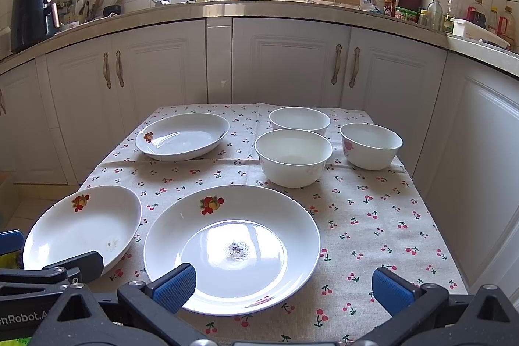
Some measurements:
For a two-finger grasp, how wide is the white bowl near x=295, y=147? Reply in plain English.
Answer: From the image, the width of the white bowl near x=295, y=147 is estimated at 97 mm.
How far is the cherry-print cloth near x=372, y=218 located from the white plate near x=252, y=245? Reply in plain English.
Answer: The cherry-print cloth near x=372, y=218 and the white plate near x=252, y=245 sit about 160 mm from each other.
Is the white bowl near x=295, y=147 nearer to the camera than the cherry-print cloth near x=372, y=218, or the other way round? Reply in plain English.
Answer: Looking at the cherry-print cloth near x=372, y=218 and the white bowl near x=295, y=147, the camera sits closer to the cherry-print cloth.
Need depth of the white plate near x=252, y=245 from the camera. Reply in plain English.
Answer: From the lens, the white plate near x=252, y=245 is about 293 mm away.
